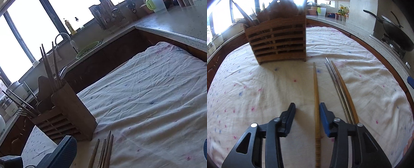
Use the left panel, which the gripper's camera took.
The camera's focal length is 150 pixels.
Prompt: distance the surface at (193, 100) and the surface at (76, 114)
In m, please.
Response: 0.251 m

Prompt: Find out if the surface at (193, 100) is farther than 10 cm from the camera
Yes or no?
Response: yes

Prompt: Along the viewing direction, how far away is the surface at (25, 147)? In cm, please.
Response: 61.2 cm

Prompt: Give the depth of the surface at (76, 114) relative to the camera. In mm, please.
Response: 344 mm

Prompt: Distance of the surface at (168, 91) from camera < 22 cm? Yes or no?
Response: no

